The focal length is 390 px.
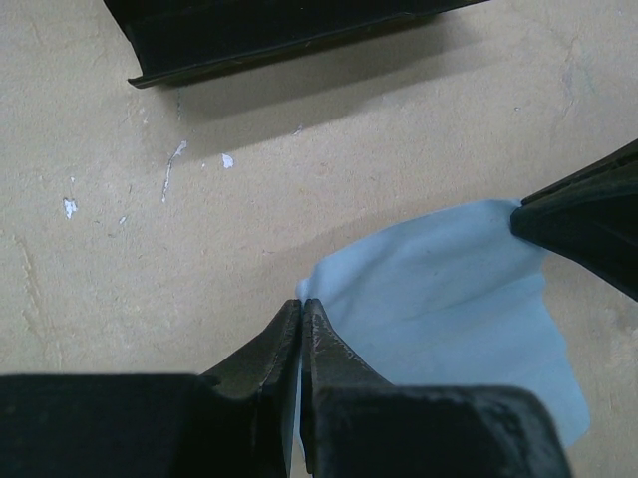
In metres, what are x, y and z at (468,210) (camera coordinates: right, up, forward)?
(0.063, 0.014, 0.169)

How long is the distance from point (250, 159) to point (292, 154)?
0.020m

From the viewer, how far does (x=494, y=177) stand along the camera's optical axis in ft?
0.648

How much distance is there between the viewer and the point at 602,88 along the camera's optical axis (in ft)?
0.697

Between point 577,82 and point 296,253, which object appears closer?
point 296,253

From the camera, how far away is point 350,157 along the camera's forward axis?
189 mm

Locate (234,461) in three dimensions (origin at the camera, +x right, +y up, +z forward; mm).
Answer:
(-11, -27, 47)

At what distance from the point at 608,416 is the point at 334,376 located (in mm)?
224

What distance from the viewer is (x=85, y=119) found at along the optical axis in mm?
174

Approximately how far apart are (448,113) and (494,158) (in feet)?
0.111

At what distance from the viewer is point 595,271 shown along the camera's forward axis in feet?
0.463

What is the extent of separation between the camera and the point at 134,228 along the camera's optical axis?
6.76 inches

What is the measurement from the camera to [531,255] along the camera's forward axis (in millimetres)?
184

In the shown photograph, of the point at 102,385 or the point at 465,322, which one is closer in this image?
the point at 102,385

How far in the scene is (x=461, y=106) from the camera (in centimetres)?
20.0

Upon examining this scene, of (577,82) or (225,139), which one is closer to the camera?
(225,139)

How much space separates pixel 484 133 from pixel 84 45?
199 millimetres
